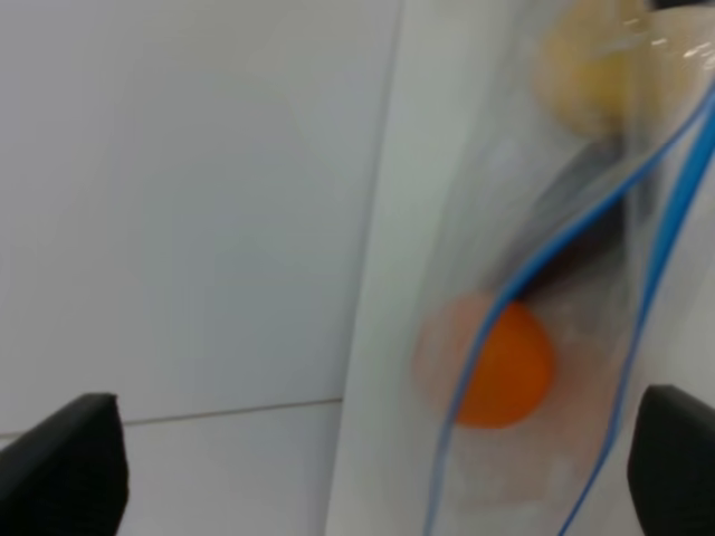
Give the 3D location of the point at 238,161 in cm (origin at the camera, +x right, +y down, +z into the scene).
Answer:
(-8.1, -7.0, 46.5)

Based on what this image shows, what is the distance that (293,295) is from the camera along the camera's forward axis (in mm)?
491

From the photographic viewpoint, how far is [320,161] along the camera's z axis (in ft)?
1.55

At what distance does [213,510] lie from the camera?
0.53m

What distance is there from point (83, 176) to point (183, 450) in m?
0.21

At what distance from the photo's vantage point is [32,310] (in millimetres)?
466

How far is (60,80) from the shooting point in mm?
436

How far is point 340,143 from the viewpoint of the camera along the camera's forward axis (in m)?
0.47

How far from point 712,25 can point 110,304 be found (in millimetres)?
392

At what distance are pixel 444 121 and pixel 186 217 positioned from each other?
18.6 centimetres

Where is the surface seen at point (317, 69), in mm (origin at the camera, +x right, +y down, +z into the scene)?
(-27, -132, 463)

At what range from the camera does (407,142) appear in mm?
451

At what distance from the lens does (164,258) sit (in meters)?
0.47

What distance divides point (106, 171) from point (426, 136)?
0.692 ft
